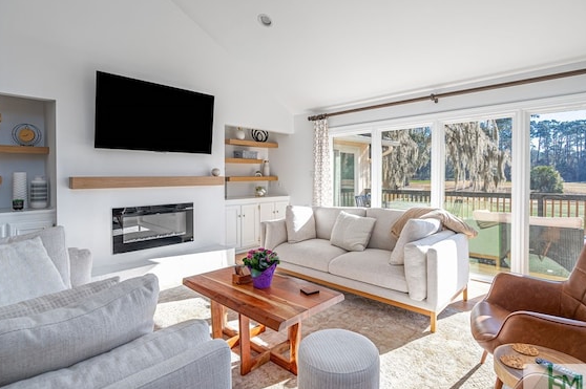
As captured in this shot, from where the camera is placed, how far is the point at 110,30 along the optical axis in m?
3.76

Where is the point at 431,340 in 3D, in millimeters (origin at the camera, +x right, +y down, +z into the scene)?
(1062, 1120, 2578)

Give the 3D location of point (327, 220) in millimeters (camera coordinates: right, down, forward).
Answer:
(426, 323, 4141)

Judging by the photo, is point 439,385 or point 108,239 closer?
point 439,385

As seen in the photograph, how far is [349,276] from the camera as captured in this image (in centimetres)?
320

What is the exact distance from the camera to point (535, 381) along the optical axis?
1129mm

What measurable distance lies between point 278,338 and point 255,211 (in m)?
3.02

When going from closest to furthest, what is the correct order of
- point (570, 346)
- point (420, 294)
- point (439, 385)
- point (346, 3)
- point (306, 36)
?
point (570, 346) → point (439, 385) → point (420, 294) → point (346, 3) → point (306, 36)

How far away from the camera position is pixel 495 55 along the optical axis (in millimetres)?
3448

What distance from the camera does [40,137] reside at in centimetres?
370

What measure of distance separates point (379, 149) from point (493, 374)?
3411mm

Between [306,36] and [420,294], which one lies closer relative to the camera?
[420,294]

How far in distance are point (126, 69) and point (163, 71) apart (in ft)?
1.49

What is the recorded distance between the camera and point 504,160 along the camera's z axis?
3830 mm

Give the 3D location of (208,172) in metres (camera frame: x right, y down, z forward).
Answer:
(-1.21, -0.32, 4.77)

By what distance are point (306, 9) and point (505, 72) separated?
2330mm

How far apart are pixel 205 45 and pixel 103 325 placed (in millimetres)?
4443

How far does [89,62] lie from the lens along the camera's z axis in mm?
3632

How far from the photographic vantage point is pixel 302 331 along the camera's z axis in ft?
8.91

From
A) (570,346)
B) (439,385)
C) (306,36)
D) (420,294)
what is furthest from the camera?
(306,36)

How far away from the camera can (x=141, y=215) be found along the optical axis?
4.08 metres

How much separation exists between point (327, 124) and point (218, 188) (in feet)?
6.69

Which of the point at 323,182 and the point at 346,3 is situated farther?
the point at 323,182
